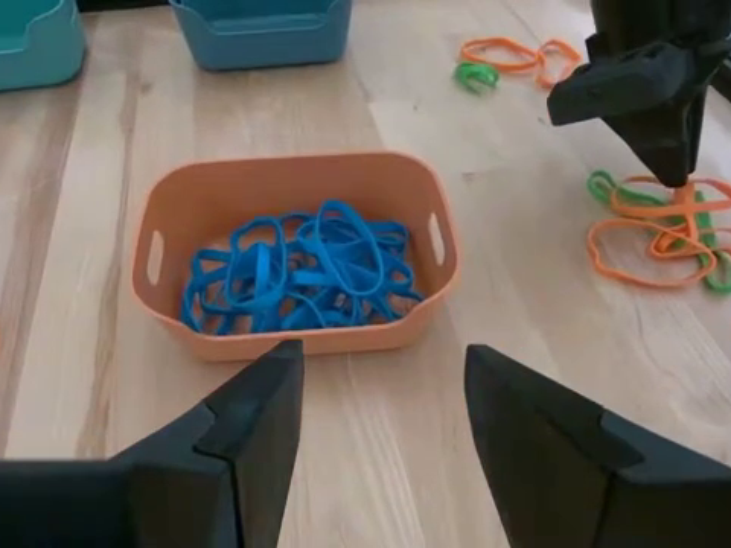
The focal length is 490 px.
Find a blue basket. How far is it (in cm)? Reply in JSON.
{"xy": [303, 28], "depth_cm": 40.7}
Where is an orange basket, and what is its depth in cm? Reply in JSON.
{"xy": [212, 195], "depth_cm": 28.2}
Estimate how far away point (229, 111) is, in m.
0.40
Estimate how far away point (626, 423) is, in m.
0.07
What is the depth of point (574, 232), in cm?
32.1
